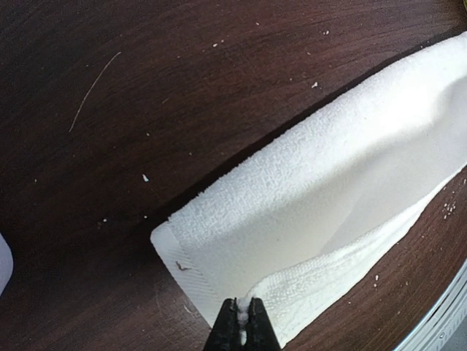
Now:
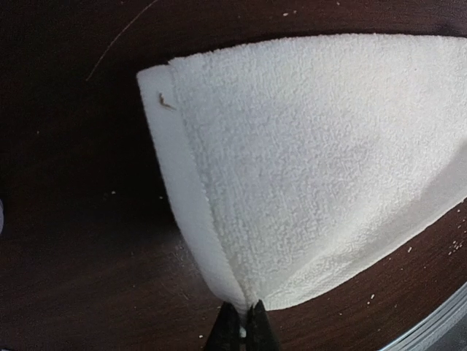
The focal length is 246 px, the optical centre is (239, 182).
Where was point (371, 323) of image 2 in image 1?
[387, 307]
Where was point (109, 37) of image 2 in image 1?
[82, 95]
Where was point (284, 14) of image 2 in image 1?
[214, 46]
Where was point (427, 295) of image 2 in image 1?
[438, 264]
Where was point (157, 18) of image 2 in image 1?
[116, 74]
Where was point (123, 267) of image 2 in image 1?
[125, 290]
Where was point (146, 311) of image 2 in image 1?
[155, 333]
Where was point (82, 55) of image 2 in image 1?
[63, 113]
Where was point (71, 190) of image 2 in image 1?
[70, 226]
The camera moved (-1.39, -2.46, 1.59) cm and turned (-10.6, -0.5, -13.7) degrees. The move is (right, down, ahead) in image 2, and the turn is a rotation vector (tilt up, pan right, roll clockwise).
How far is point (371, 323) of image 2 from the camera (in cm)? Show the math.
Match in image 1: (387, 307)
Lens distortion: too large to triangulate
Estimated depth ≈ 18.9 cm
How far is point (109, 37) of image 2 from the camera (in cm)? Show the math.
Match in image 1: (82, 95)
Lens distortion: too large to triangulate
Estimated depth ≈ 8.8 cm
